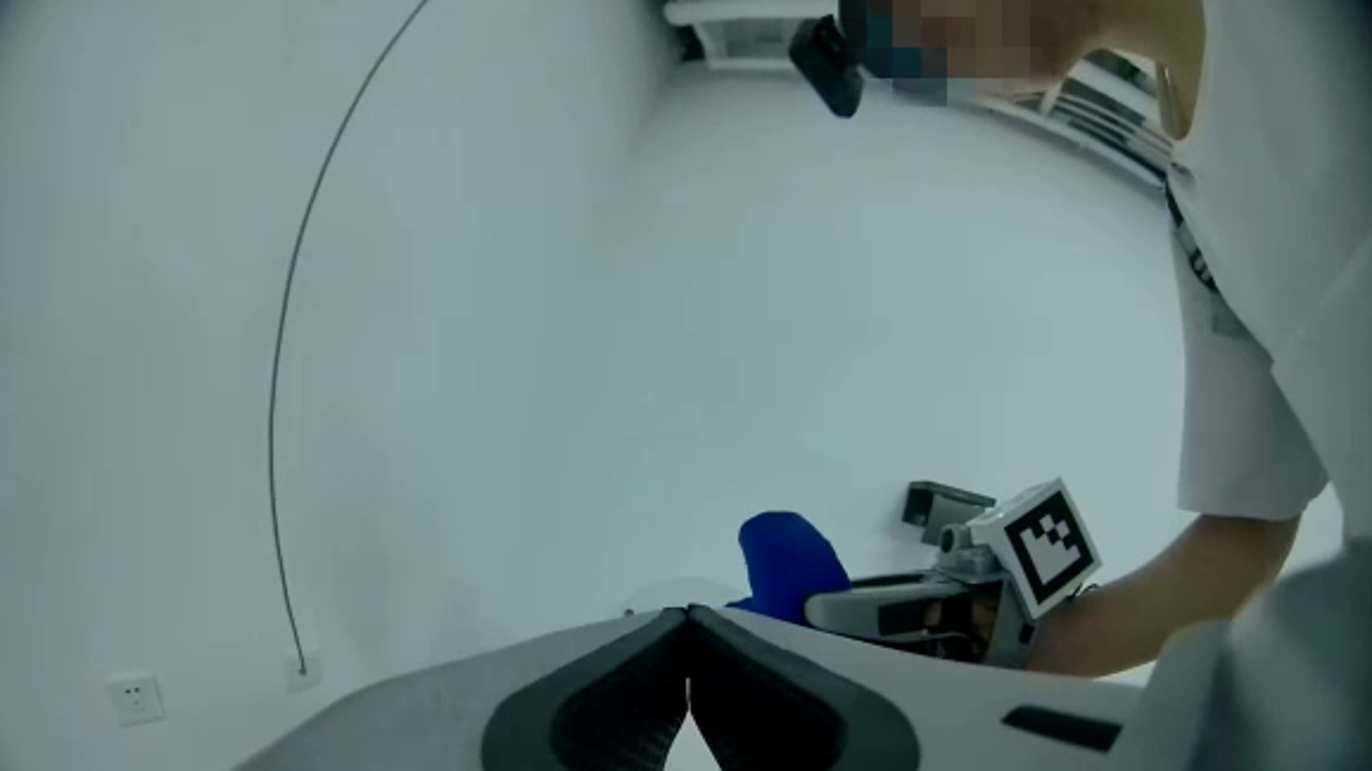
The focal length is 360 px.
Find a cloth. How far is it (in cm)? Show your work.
Position in the image: (789, 561)
Edge pixels: (744, 561), (846, 574)
Apparent size = √((846 − 744)² + (574 − 561)²) = 103 px
Real size ≈ 7.8 cm
Depth = focal length × real size ÷ apparent size = 360 × 7.8 ÷ 103 = 27.3 cm
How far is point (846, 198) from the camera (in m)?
0.876
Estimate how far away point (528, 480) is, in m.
0.991
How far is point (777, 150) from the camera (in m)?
0.955
